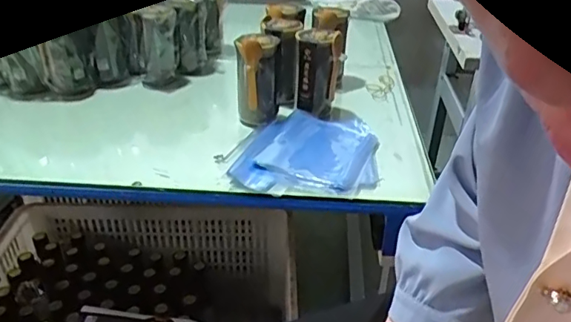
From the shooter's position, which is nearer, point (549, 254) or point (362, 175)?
point (549, 254)

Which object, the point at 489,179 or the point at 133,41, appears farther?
the point at 133,41

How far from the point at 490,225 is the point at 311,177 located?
322 millimetres

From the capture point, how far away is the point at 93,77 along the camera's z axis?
1007 millimetres

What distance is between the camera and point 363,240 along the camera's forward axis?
4.443 ft

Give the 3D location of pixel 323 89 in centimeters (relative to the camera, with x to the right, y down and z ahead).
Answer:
(6.0, -11.3, 83.8)

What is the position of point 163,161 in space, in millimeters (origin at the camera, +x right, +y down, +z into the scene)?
(-231, 1, 1002)

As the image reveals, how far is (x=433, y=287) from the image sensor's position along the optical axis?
1.562ft

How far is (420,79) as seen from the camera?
5.354ft

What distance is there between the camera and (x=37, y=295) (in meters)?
1.008

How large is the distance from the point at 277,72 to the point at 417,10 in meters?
1.024

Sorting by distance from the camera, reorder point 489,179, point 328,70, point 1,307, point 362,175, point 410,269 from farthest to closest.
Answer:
1. point 1,307
2. point 328,70
3. point 362,175
4. point 410,269
5. point 489,179

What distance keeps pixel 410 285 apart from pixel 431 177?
0.258 meters

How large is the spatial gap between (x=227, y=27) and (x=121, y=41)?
9.72 inches

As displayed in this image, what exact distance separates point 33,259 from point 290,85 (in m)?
0.678

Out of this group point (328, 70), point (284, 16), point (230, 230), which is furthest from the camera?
point (230, 230)

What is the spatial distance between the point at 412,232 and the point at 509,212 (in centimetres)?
16.0

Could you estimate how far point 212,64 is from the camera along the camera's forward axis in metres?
1.056

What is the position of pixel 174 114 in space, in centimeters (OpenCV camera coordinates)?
(-20.8, -8.7, 99.1)

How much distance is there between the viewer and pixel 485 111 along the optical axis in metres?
0.372

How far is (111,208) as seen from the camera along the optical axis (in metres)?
1.147

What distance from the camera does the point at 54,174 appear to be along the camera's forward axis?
1011 mm

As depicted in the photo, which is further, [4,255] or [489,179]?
[4,255]
